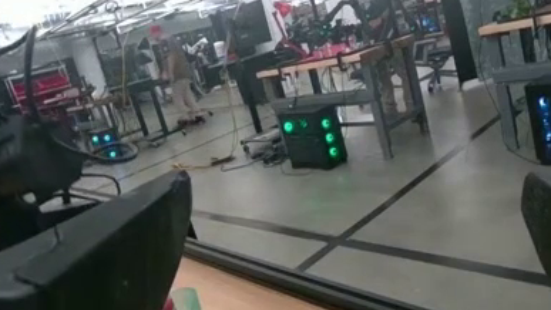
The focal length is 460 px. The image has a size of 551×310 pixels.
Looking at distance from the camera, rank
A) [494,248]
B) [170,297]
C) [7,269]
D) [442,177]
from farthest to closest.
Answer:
[442,177] → [494,248] → [170,297] → [7,269]

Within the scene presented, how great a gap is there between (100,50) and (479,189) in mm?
4148

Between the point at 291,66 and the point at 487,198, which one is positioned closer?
the point at 487,198

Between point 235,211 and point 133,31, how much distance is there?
109.00 inches

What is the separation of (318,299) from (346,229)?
6.879 ft

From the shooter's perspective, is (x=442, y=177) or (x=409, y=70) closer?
(x=442, y=177)

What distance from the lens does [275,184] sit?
3.630 m

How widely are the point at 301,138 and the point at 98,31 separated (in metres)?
2.746

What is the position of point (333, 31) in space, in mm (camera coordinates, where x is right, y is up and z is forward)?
(467, 980, 3588)

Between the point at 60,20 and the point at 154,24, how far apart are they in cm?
93.1

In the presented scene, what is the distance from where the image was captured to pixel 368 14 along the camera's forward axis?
3533 millimetres

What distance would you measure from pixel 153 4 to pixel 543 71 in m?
4.002

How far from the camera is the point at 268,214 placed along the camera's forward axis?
122.16 inches

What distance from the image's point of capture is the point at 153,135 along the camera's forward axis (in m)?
5.320

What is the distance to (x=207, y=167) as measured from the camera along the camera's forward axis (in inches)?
178.07

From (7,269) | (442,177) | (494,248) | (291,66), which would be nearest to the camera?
(7,269)

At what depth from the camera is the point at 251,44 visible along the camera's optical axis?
4251 mm

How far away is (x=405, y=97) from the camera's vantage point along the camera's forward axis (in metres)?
3.737

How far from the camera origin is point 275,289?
0.540 meters

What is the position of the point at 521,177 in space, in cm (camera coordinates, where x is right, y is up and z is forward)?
(139.6, -12.7, 250.7)

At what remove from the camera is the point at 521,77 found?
2646mm

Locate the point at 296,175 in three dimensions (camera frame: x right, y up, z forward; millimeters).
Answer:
(176, -158, 3663)

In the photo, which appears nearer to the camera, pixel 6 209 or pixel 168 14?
pixel 6 209
